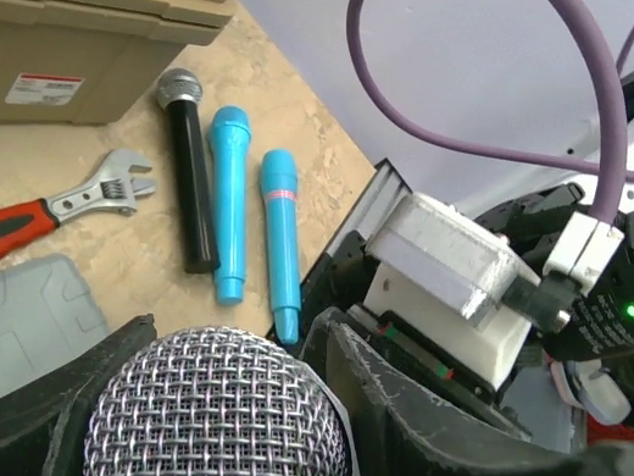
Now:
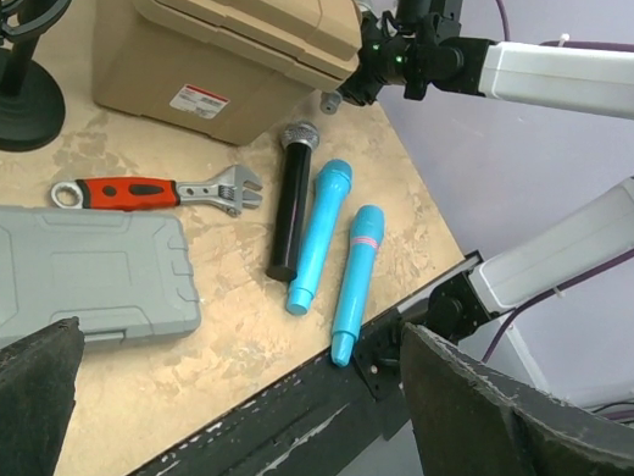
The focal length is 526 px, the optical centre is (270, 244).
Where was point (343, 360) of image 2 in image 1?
[291, 338]
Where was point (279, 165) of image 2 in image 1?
[163, 130]
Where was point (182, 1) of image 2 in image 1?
out of view
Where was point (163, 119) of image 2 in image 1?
[3, 118]
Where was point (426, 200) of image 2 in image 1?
[325, 118]
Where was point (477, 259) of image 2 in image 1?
[387, 167]
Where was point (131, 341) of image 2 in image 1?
hidden
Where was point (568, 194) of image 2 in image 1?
[471, 86]
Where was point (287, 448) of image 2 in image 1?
hidden
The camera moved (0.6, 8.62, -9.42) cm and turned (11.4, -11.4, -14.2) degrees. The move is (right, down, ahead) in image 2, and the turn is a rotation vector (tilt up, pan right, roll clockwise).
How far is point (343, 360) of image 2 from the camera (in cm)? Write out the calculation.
In image 1: (291, 338)
Lens distortion: small
Corrected for the turn = (291, 338) rotated by (-11.4, 11.4, 14.2) degrees = (362, 471)
Shift in y = 471 - 360 = 111 px
Pixels from centre = 471 - 244 = 227 px
Depth = (focal length · move down - pixels from centre · move ahead) / shift = (526 · 8.62 - 227 · (-9.42)) / 111 = (4534.12 - (-2138.34)) / 111 = 6672.46 / 111 = 60.1 cm
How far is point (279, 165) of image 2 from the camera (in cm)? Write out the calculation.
In image 1: (163, 130)
Lens distortion: small
Corrected for the turn = (163, 130) rotated by (-11.4, 11.4, 14.2) degrees = (287, 228)
Shift in y = 228 - 165 = 63 px
Pixels from centre = 228 - 244 = -16 px
Depth = (focal length · move down - pixels from centre · move ahead) / shift = (526 · 8.62 - (-16) · (-9.42)) / 63 = (4534.12 - 150.72) / 63 = 4383.4 / 63 = 69.6 cm
